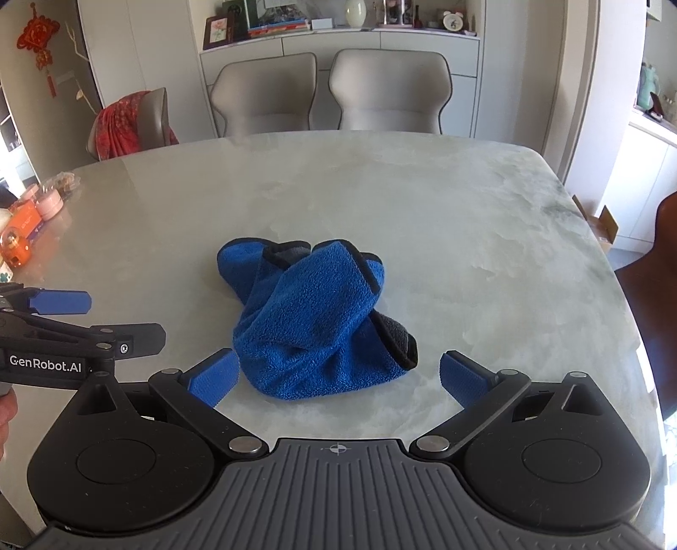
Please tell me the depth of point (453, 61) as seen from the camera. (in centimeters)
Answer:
Approximately 106 centimeters.
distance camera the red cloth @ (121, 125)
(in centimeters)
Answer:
Approximately 97 centimeters.
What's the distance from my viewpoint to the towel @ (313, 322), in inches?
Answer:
Approximately 10 inches.
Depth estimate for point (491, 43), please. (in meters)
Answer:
Approximately 0.96 meters.
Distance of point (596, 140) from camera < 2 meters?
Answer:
Yes.
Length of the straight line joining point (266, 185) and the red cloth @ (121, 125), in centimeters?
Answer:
Approximately 104 centimeters.
